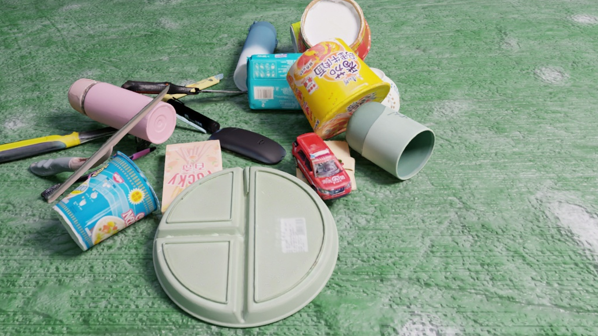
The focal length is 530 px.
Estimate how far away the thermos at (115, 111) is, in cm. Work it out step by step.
Opposite edges: (68, 91), (174, 128)
True size across the line of sight ~ 18.3 cm
Size in the image = sqrt((174 - 68)**2 + (128 - 91)**2) = 112 px
Depth = focal length * true size / size in the image = 530 * 18.3 / 112 = 86.6 cm
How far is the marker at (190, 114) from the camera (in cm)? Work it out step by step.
Opposite edges: (166, 100), (219, 130)
True size across the line of sight ~ 10.5 cm
Size in the image = sqrt((219 - 166)**2 + (130 - 100)**2) = 61 px
Depth = focal length * true size / size in the image = 530 * 10.5 / 61 = 91.2 cm
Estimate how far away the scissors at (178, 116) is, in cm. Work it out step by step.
Opposite edges: (158, 97), (204, 133)
True size across the line of sight ~ 10.0 cm
Size in the image = sqrt((204 - 158)**2 + (133 - 97)**2) = 58 px
Depth = focal length * true size / size in the image = 530 * 10.0 / 58 = 91.4 cm
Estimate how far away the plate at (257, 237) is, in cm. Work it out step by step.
Opposite edges: (153, 244), (339, 245)
True size across the line of sight ~ 22.8 cm
Size in the image = sqrt((339 - 153)**2 + (245 - 244)**2) = 186 px
Depth = focal length * true size / size in the image = 530 * 22.8 / 186 = 65.0 cm
